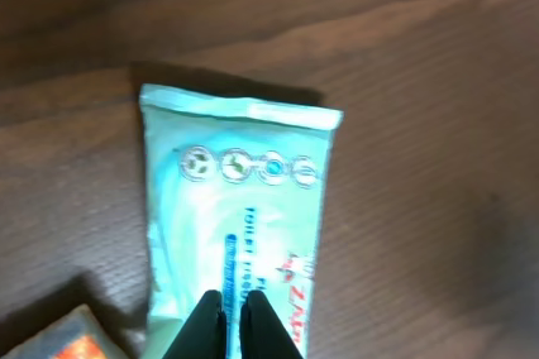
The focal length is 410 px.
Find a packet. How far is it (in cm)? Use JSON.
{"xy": [239, 149], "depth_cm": 16.0}
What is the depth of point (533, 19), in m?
0.223
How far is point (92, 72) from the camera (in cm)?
16.7
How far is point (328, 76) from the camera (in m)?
0.195
